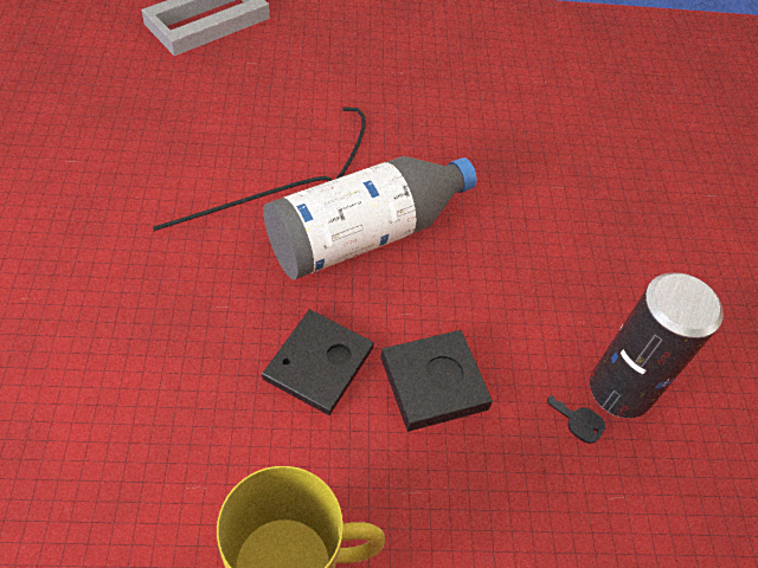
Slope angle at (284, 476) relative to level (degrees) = 90
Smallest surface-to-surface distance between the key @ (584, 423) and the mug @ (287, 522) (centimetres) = 18.8
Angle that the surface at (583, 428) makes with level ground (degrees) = 1
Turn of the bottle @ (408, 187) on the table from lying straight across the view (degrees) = 29
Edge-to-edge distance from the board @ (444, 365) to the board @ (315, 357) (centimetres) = 0.9
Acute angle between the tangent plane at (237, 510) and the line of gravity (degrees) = 2
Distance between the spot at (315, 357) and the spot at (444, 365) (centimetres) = 10.4
